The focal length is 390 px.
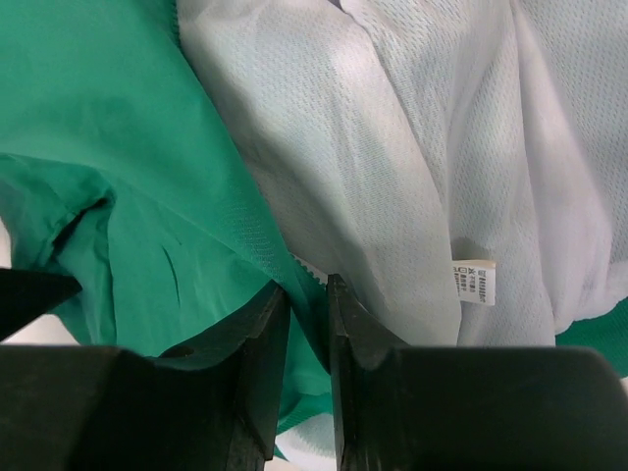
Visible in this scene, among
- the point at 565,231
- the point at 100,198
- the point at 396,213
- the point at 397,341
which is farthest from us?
the point at 100,198

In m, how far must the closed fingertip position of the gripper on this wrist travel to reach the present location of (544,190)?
0.099

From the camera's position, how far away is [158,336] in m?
0.231

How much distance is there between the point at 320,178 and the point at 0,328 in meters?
0.254

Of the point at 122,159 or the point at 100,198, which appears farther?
the point at 100,198

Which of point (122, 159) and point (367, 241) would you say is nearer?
point (367, 241)

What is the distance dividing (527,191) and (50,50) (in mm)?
204

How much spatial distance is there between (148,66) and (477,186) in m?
0.132

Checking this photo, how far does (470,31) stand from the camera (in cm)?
11.7

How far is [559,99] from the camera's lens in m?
0.138

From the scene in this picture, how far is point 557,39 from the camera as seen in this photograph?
131mm

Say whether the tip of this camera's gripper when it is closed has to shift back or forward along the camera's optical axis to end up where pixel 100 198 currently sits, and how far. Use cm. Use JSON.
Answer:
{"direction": "forward", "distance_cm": 9.4}

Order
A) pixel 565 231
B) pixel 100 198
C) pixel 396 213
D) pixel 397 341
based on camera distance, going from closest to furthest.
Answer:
pixel 397 341, pixel 396 213, pixel 565 231, pixel 100 198

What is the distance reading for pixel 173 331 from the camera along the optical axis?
0.727 feet

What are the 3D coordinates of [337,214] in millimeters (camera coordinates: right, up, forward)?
(5, 6, 134)

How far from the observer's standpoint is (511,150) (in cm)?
13.6

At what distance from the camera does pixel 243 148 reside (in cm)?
14.3

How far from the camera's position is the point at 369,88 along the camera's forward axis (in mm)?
118

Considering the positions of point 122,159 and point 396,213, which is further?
point 122,159

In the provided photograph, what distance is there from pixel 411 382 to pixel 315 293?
111 mm

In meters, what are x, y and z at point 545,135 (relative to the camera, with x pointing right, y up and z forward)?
(0.083, 0.036, 0.142)

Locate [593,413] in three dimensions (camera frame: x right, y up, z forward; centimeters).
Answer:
(2.2, -1.4, 3.0)

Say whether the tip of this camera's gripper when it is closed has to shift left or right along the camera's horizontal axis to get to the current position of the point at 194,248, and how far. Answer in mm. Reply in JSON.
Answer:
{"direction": "left", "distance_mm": 55}

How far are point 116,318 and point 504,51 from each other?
10.25 inches

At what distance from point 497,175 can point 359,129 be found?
0.182 feet

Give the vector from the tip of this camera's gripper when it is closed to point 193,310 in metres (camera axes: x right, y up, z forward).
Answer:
(-0.062, -0.022, 0.052)

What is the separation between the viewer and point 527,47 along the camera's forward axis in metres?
0.132
